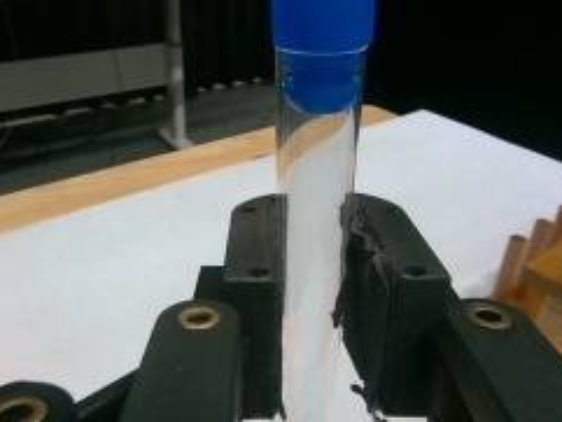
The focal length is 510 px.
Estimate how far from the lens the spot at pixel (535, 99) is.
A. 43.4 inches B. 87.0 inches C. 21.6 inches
A
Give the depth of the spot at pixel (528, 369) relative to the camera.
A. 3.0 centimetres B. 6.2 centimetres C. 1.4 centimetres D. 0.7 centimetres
B
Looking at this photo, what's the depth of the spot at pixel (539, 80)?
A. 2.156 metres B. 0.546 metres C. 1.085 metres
C
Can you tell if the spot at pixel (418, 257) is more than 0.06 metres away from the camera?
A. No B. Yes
B
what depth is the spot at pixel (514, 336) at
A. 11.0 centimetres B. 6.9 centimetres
B
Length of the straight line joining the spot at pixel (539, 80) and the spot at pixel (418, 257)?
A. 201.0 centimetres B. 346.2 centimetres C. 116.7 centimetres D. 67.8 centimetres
C
